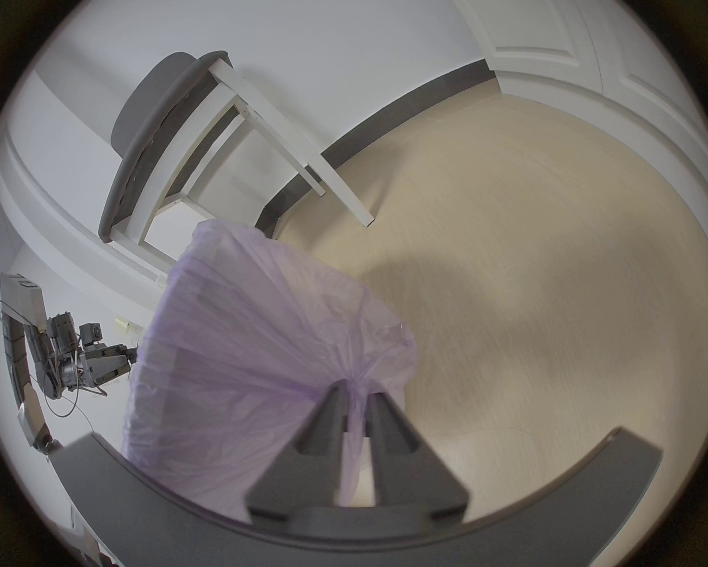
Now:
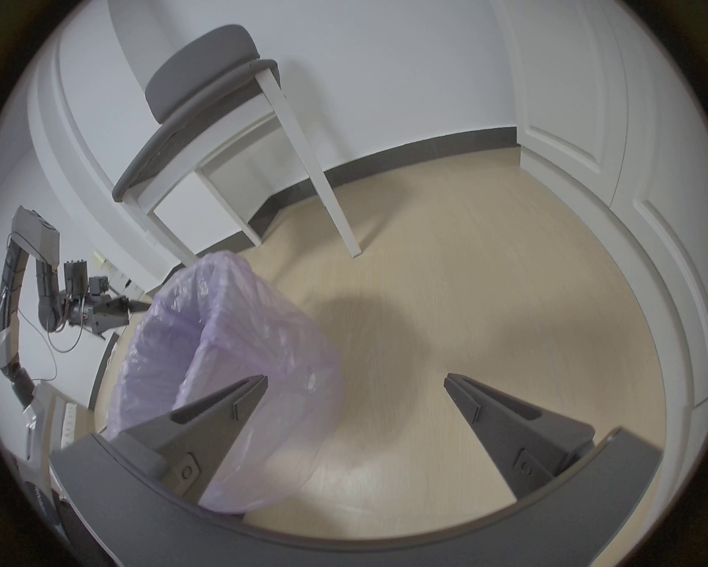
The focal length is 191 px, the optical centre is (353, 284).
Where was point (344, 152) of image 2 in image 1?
[323, 137]
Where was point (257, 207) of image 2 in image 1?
[256, 219]
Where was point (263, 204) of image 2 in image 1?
[260, 215]
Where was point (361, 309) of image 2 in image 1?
[394, 274]
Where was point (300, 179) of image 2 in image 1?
[289, 179]
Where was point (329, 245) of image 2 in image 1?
[338, 226]
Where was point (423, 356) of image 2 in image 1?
[487, 299]
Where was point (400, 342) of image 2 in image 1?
[453, 292]
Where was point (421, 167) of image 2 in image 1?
[405, 126]
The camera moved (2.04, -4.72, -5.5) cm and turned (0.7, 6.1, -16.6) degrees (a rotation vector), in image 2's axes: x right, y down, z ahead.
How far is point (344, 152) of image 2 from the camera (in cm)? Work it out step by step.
Same point in image 1: (323, 137)
Lens distortion: too large to triangulate
Estimated depth ≈ 70.0 cm
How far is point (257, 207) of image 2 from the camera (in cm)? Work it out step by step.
Same point in image 1: (256, 219)
Lens distortion: too large to triangulate
Estimated depth ≈ 78.2 cm
